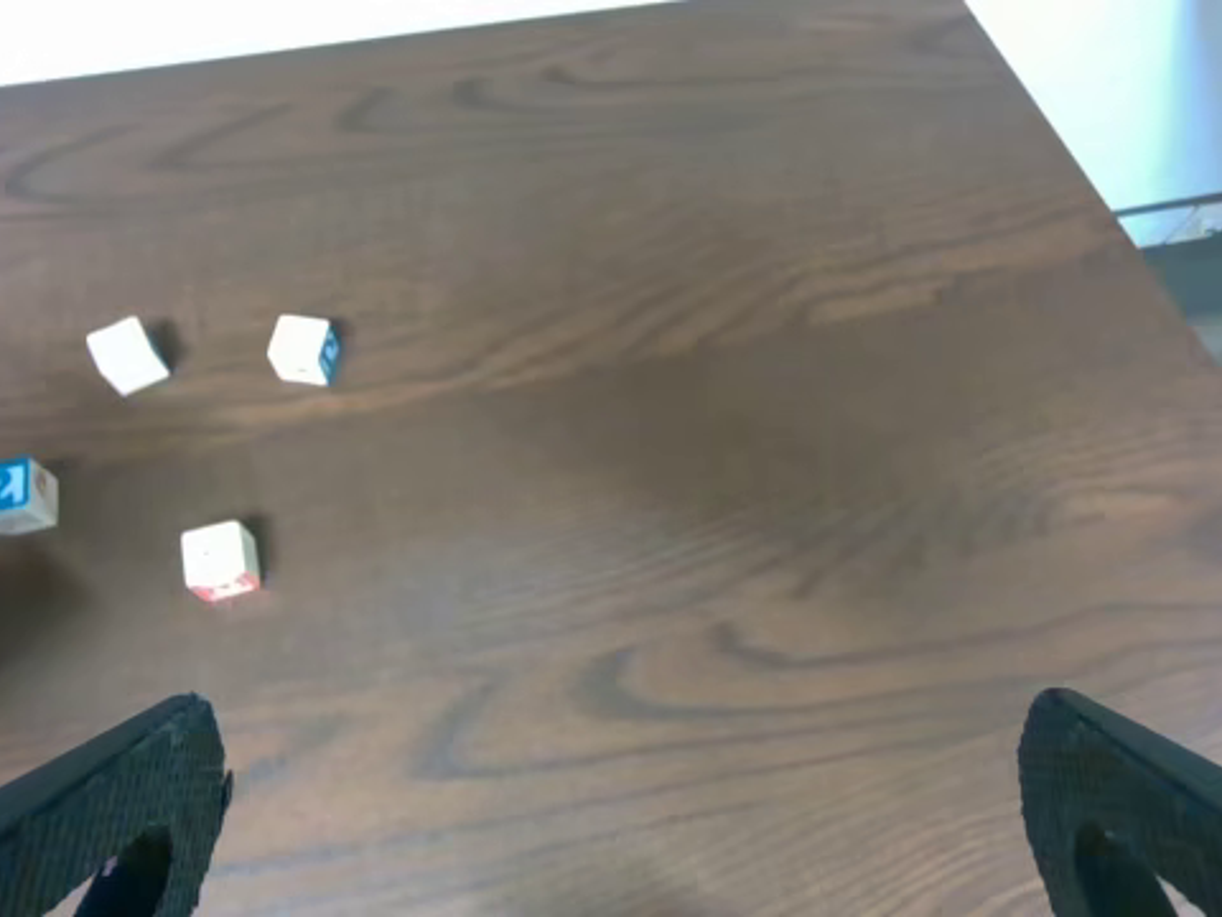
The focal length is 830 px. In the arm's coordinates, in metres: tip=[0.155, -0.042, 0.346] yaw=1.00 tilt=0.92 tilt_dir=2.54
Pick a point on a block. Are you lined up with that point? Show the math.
Block: pixel (217, 546)
Spot straight below the gripper: (579, 861)
Offset right in the picture ~ -0.198 m
Offset up in the picture ~ 0.147 m
Picture right, in the arm's axes = (cos(yaw), sin(yaw)) = (cos(1.00), sin(1.00)) = (0.540, 0.841)
Picture up, in the arm's axes = (-sin(yaw), cos(yaw)) = (-0.841, 0.540)
Move = offset right * picture right + offset up * picture up = -0.198 * (0.540, 0.841) + 0.147 * (-0.841, 0.540) = (-0.231, -0.087) m
Goal = tip + move = (0.155, -0.042) + (-0.231, -0.087) = (-0.076, -0.129) m
Length of the move = sqrt((-0.231)**2 + (-0.087)**2) = 0.247 m
Lined up (within 0.02 m)? 0.247 >= 0.02, so no
